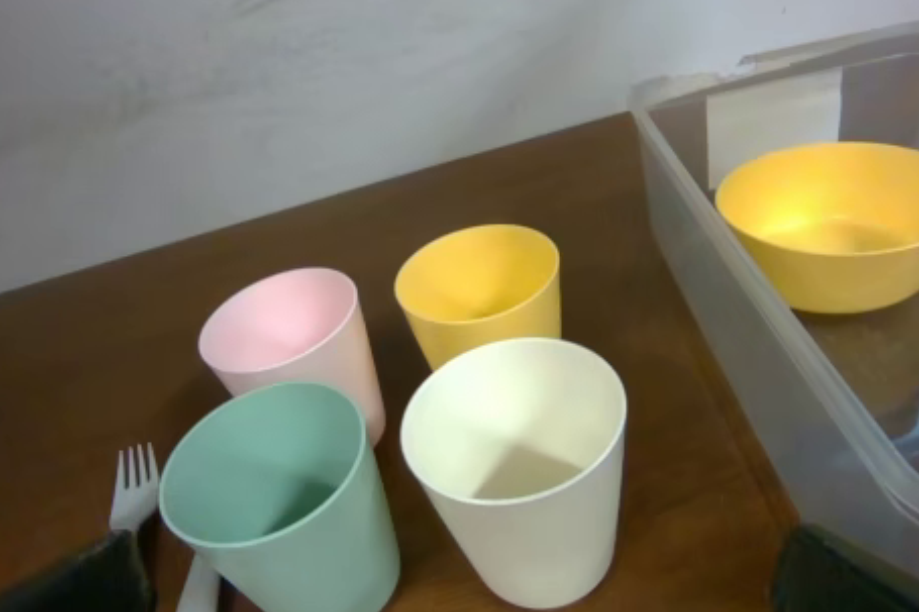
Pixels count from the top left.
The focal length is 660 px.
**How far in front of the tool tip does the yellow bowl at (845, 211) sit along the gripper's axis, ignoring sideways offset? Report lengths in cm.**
31.3

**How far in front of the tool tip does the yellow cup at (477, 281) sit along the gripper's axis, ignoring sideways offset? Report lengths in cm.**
24.3

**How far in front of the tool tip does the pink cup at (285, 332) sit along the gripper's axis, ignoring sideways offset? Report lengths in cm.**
23.4

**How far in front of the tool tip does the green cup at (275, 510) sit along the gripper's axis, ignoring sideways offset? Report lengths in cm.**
15.5

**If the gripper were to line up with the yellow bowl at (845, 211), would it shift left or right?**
right

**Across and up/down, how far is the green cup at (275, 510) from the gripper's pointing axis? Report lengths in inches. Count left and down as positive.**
3.4, 5.0

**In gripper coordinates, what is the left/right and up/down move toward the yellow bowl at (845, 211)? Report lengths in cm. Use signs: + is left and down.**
-22.5, 3.5

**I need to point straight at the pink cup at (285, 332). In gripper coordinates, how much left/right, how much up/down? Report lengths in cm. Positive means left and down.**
9.6, 7.8

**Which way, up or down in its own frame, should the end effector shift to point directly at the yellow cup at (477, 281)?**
down

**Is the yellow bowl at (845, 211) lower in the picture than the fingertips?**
no

